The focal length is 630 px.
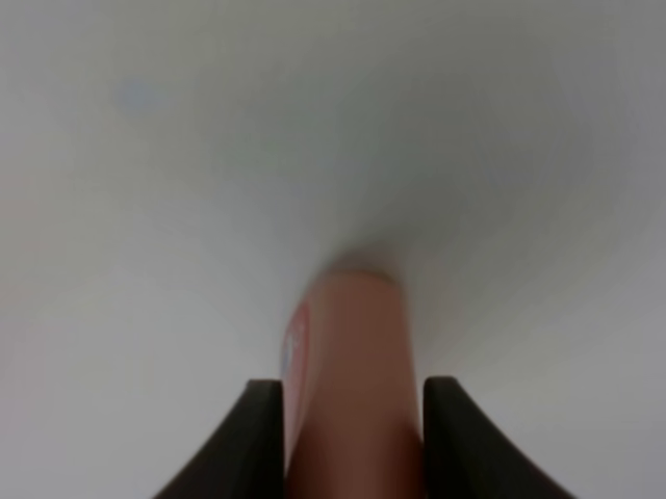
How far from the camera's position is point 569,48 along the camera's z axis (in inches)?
5.66

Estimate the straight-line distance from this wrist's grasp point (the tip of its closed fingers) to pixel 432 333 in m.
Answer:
0.07

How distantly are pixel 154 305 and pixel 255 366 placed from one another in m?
0.04

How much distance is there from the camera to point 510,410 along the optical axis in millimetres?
195

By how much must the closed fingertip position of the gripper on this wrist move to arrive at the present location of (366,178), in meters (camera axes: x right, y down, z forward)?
(0.006, -0.048, 0.042)

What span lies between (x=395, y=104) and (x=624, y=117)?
0.175 ft

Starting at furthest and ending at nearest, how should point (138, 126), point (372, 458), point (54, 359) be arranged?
point (54, 359)
point (138, 126)
point (372, 458)

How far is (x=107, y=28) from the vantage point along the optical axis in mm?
148

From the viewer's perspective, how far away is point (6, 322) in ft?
0.62

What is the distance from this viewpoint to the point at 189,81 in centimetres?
15.2

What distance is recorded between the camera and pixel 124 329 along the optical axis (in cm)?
18.9

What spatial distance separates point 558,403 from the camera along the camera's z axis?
0.11 m

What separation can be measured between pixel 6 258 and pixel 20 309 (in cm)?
1.7

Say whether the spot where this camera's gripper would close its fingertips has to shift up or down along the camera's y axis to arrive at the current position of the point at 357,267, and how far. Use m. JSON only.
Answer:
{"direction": "up", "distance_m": 0.025}

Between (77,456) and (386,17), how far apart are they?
110 mm

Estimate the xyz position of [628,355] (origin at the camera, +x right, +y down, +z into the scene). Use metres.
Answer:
(0.083, 0.030, 0.182)

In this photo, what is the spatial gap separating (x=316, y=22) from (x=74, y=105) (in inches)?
2.47

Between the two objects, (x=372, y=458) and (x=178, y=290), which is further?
(x=178, y=290)

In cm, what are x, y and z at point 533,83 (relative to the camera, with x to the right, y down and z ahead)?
(4.6, -3.9, 14.8)

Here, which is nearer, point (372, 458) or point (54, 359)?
point (372, 458)

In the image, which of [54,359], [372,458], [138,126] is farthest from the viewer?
[54,359]

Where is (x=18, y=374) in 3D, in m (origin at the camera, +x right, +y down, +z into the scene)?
(-0.098, 0.039, 0.199)

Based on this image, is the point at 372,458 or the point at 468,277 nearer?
the point at 372,458

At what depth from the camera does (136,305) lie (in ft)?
0.61

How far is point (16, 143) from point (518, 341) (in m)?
0.15

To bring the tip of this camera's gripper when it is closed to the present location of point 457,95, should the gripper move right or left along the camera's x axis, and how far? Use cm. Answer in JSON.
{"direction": "right", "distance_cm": 2.6}

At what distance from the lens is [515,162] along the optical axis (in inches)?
6.17
